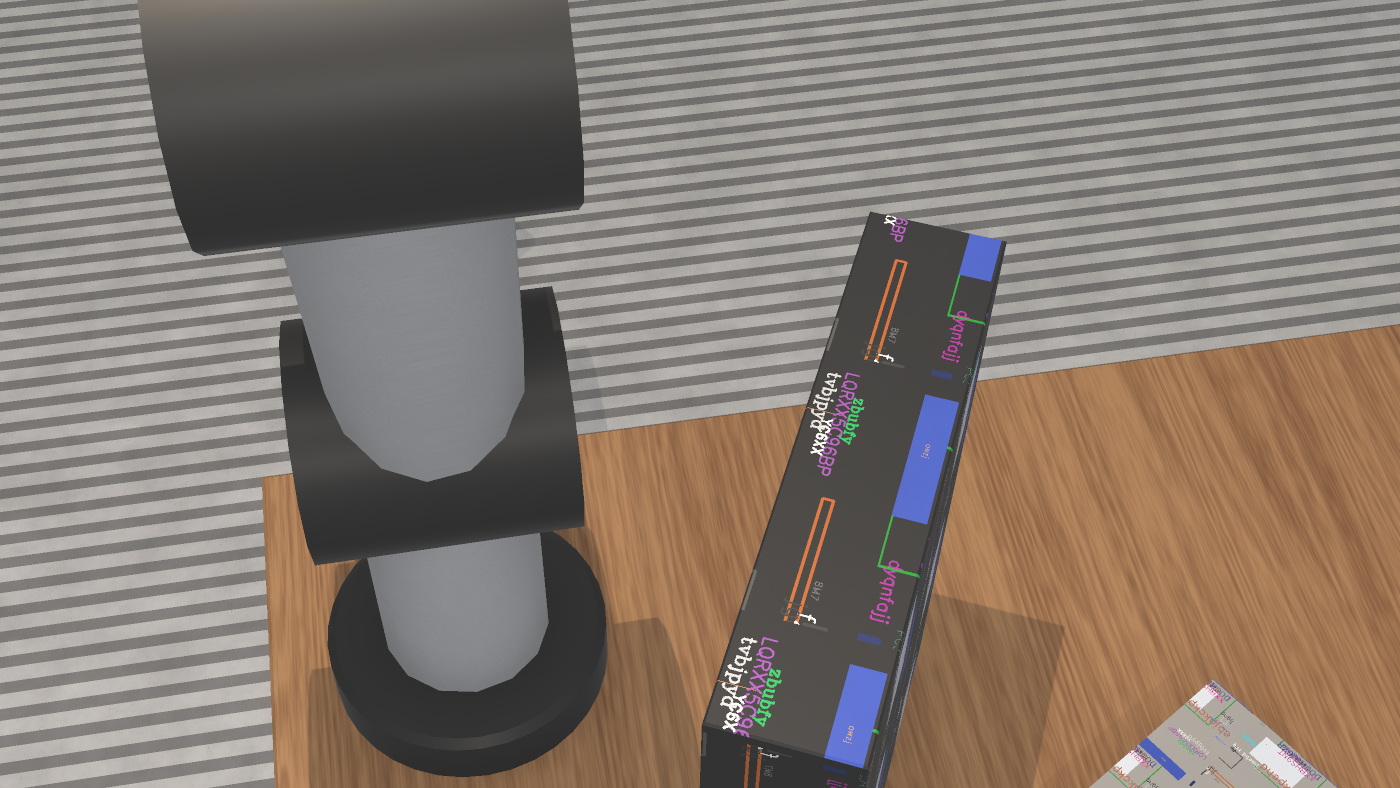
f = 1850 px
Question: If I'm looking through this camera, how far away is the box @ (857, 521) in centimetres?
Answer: 60.5 cm

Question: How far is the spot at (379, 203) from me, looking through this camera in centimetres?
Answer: 50.7 cm

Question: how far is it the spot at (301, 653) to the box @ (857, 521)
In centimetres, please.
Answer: 40.2 cm

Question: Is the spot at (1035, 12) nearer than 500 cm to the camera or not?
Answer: Yes

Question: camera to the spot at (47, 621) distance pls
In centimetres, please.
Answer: 175.7 cm

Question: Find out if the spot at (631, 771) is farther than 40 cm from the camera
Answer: Yes

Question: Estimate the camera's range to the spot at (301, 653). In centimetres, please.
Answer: 91.0 cm

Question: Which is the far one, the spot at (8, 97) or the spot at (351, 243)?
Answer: The spot at (8, 97)

